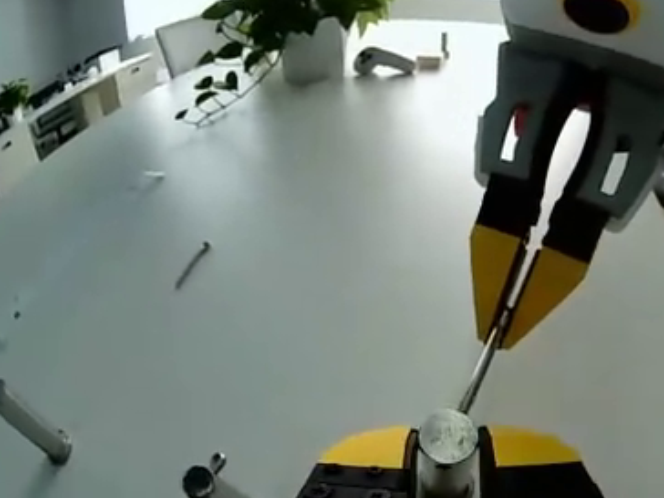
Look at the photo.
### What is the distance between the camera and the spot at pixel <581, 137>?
410 mm

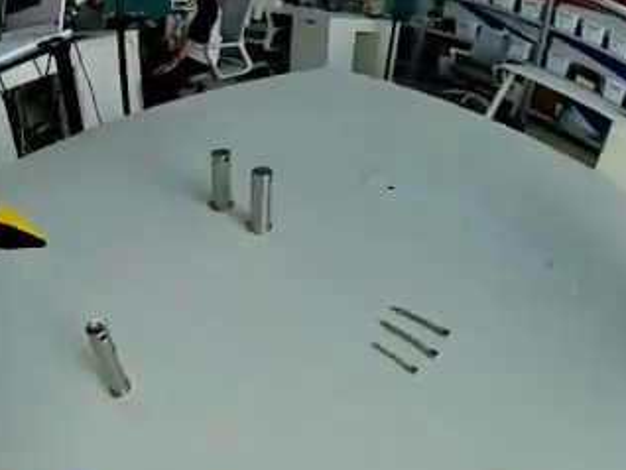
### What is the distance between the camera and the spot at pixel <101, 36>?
1819 mm

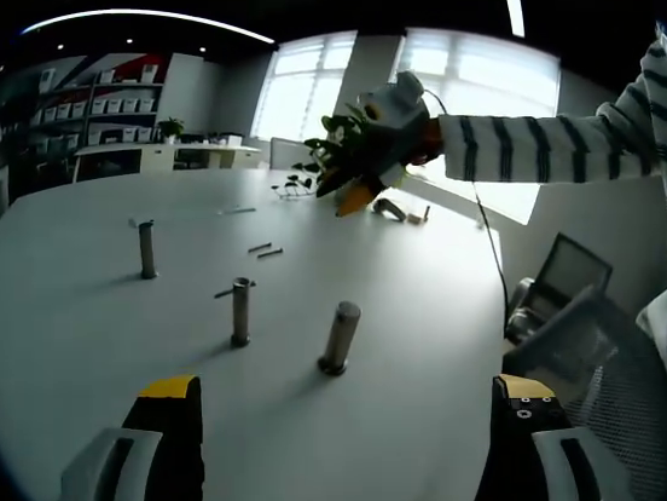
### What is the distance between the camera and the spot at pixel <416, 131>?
287 mm

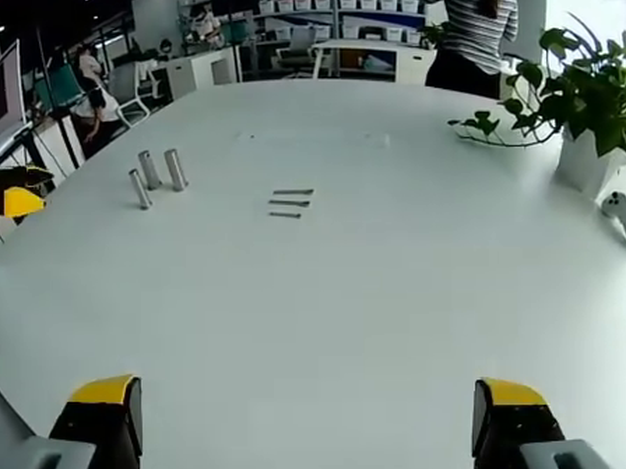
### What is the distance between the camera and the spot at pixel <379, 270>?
285 mm

